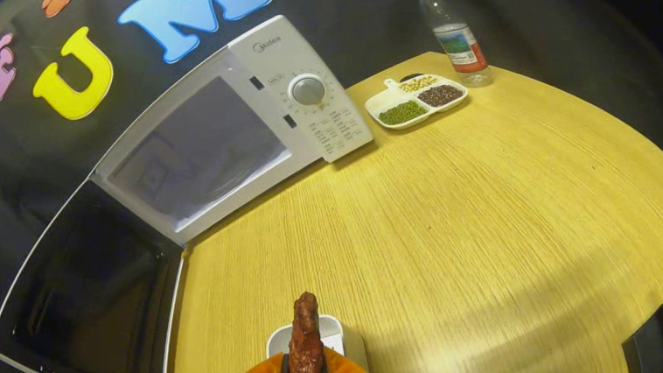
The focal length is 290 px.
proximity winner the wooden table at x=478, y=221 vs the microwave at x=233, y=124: wooden table
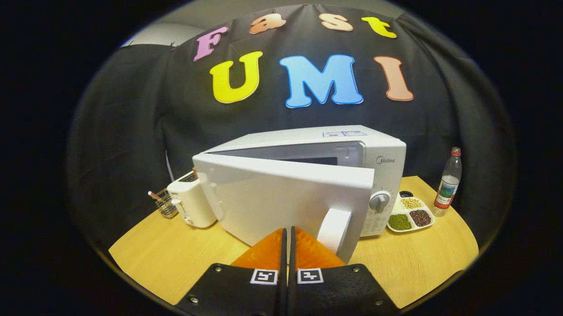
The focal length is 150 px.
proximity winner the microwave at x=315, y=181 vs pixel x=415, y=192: microwave at x=315, y=181
